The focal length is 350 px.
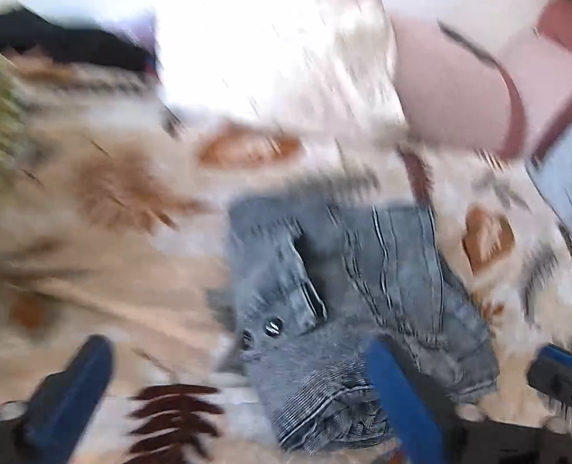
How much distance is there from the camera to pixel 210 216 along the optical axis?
1.152 feet

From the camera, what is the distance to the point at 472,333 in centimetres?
28.1

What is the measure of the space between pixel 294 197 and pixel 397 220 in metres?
0.11

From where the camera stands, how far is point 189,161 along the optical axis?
0.41 metres

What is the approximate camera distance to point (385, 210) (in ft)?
1.14

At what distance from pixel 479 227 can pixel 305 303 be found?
37.2 cm

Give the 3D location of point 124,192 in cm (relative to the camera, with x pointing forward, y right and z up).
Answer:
(34.3, -17.2, 4.4)

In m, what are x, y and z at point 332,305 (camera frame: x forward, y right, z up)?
(0.231, 0.032, -0.049)

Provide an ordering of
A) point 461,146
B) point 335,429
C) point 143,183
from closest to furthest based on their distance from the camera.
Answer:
point 335,429, point 143,183, point 461,146

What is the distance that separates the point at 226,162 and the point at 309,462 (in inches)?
13.54

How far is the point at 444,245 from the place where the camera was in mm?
419

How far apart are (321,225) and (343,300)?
8.5cm

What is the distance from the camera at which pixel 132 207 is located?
0.33 m

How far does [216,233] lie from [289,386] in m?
0.18

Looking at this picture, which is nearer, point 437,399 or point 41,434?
point 41,434

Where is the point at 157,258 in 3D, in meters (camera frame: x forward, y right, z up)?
(0.297, -0.115, -0.024)

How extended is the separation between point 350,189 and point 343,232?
5.92 inches

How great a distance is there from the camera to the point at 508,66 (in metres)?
0.79

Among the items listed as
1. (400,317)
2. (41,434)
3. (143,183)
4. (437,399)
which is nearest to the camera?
(41,434)

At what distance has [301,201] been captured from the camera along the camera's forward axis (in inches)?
12.86

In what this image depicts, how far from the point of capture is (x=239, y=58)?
0.45 metres

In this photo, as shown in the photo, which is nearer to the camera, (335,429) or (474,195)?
(335,429)

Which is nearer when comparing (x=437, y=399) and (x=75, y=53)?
(x=437, y=399)
